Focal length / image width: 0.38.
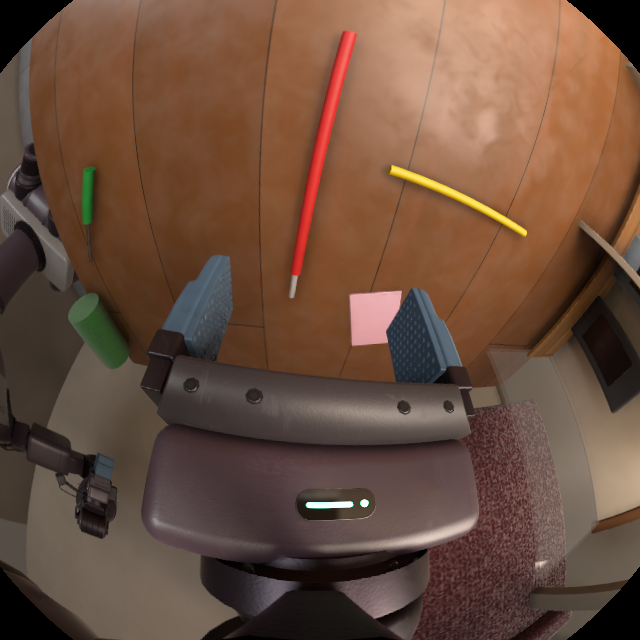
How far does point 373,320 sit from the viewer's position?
0.345 meters

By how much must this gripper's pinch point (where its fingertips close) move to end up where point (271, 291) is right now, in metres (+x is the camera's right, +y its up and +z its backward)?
(-0.062, 0.025, -0.179)

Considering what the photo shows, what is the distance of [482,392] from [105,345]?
1.665 m

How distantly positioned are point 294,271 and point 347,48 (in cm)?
23.6

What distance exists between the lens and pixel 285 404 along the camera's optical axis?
0.199 feet

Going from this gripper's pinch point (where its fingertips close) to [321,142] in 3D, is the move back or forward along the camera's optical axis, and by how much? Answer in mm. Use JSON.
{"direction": "forward", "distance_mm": 38}

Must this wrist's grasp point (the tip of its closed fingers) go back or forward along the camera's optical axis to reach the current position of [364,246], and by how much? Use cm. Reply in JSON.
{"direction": "forward", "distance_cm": 12.9}

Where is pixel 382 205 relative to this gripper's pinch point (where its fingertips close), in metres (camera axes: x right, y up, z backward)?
(0.064, 0.104, -0.092)

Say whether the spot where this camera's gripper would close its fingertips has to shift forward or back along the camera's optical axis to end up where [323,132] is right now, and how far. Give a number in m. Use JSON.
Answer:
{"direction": "forward", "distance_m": 0.031}

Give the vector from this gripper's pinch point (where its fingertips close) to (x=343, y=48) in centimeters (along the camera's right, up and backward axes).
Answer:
(1.9, 19.9, 2.8)

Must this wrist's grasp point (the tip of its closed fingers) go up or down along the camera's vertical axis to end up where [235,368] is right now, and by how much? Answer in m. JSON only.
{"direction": "down", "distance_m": 0.026}

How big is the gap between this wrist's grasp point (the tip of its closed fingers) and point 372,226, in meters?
0.152

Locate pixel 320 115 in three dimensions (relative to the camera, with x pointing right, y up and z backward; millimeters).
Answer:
(0, 176, -158)

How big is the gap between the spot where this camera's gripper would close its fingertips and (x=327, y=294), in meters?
0.184

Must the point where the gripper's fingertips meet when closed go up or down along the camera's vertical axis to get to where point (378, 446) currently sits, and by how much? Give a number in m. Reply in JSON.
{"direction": "down", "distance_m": 0.047}

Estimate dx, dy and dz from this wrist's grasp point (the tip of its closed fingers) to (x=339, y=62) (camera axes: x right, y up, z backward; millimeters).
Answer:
(16, 190, 18)

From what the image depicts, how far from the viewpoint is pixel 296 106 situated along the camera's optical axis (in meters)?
0.151

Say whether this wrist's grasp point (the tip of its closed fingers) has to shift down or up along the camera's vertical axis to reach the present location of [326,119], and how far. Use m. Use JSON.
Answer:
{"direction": "up", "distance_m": 0.153}

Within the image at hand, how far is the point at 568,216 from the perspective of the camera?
0.621ft
